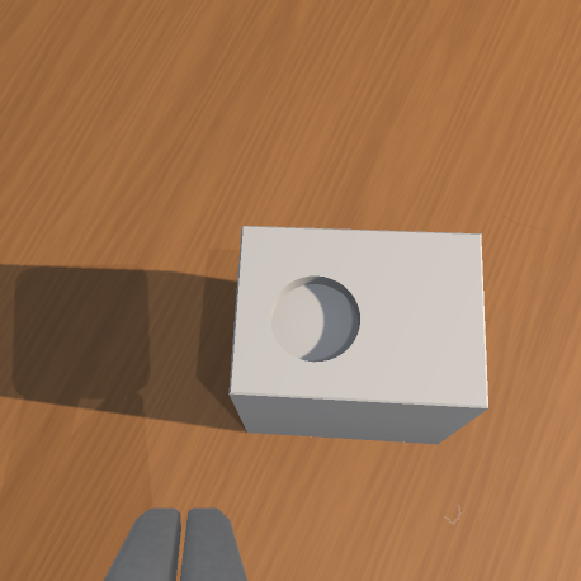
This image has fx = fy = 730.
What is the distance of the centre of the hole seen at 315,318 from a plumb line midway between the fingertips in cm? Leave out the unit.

5.4

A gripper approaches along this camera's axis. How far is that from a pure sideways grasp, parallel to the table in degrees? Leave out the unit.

71

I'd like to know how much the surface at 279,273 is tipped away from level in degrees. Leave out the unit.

0

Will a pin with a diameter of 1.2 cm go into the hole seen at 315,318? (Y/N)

Y

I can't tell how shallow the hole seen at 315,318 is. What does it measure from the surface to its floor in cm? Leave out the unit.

0.6

